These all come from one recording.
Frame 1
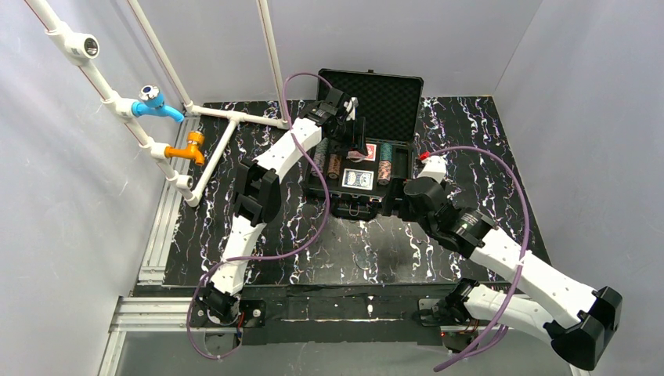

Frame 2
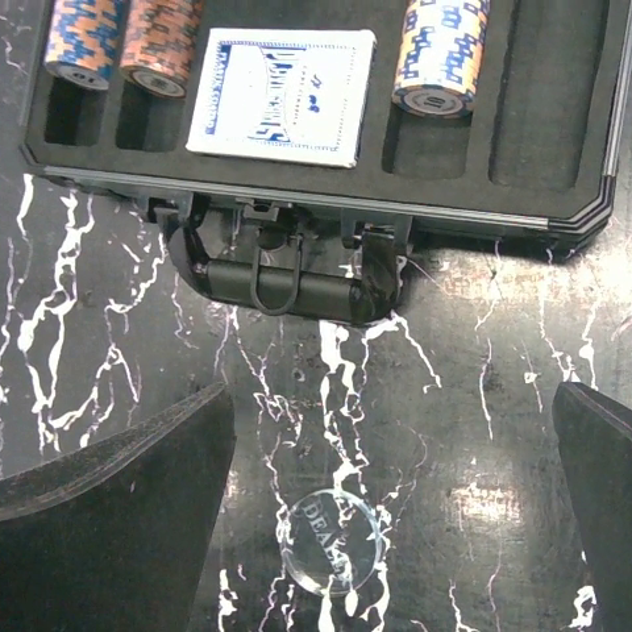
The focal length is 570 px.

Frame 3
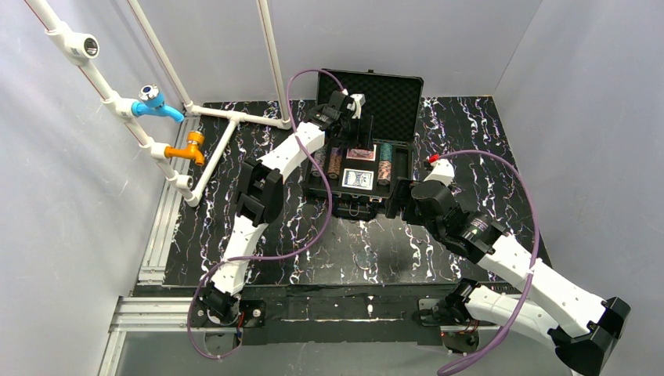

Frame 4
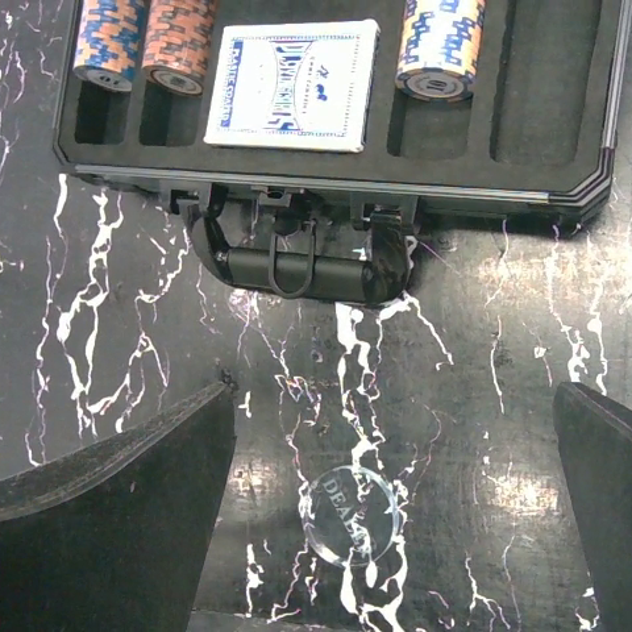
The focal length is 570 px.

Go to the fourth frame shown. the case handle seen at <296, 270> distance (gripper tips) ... 7.6 inches
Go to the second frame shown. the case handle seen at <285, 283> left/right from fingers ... 2.2 inches to the left
